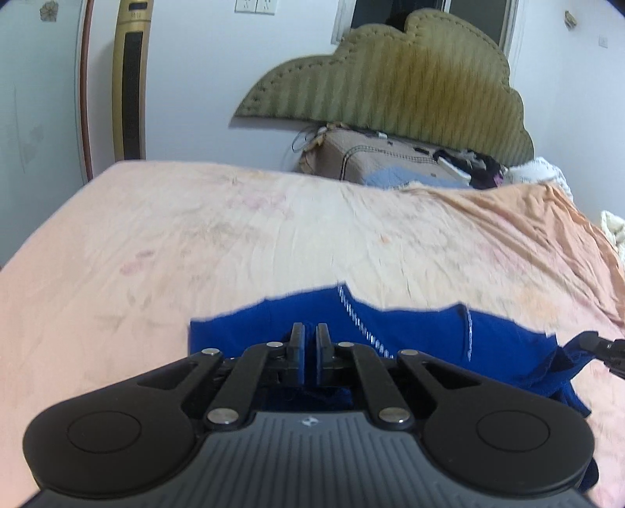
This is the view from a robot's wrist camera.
the royal-blue knit sweater at (430, 336) depth from viewpoint ... 310 mm
the surface at (380, 297) vs the pink bedsheet at (274, 235) farther ... The pink bedsheet at (274, 235)
the olive padded headboard at (391, 78) depth (from camera) ... 1159 mm
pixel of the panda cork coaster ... Not visible
